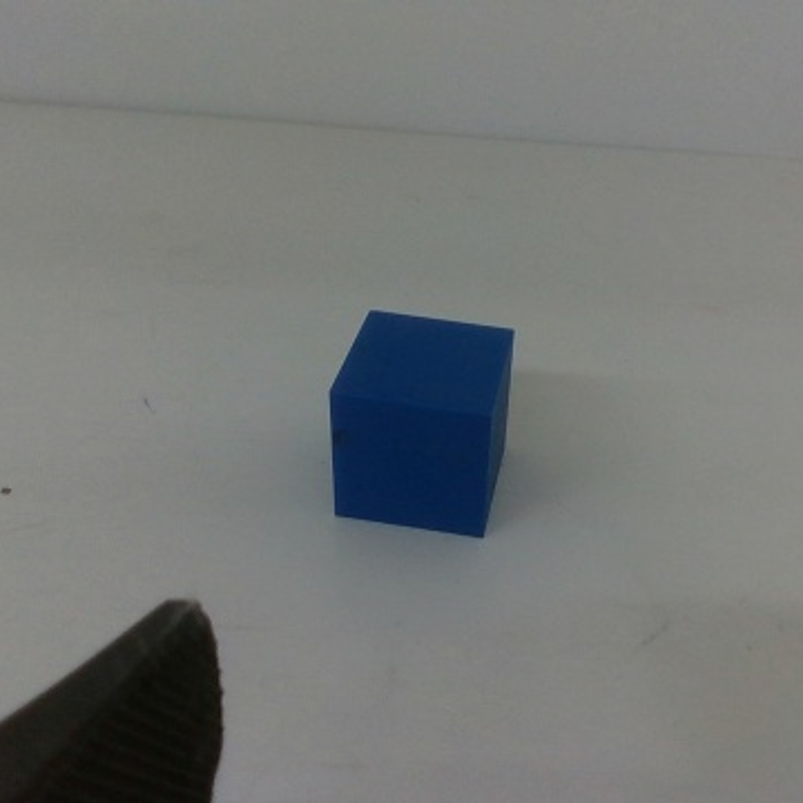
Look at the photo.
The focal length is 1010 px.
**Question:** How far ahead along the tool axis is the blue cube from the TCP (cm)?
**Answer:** About 17.9 centimeters.

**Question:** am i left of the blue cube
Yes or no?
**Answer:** No.

